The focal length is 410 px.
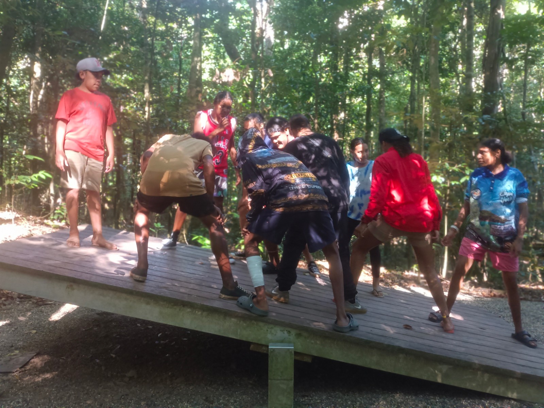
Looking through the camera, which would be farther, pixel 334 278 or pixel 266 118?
pixel 266 118

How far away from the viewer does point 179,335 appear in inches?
197

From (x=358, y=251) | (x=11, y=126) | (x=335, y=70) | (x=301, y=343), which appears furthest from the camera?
(x=335, y=70)

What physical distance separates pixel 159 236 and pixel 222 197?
5.61 m

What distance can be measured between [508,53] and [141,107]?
14.5m

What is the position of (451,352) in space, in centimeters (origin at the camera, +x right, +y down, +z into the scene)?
(147, 122, 335)

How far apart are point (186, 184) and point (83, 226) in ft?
10.6

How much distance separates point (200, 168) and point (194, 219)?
610cm

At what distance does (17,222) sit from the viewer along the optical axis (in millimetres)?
7707

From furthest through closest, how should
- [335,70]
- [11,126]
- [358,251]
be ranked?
[335,70], [11,126], [358,251]

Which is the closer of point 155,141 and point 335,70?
point 155,141

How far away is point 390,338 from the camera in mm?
3426

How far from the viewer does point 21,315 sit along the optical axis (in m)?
5.11

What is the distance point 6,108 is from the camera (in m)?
8.27

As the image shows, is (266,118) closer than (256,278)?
No

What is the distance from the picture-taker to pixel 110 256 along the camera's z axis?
438cm

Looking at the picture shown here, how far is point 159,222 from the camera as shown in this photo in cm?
1032

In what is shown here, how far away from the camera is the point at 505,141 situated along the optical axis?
8.00 m

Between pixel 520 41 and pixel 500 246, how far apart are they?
26.1 ft

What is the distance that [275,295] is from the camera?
154 inches

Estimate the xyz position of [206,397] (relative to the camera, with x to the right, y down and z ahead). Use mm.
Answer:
(-539, 1605, 3385)

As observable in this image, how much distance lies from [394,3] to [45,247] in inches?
247

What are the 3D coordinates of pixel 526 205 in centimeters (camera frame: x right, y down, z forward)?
(237, 1, 381)
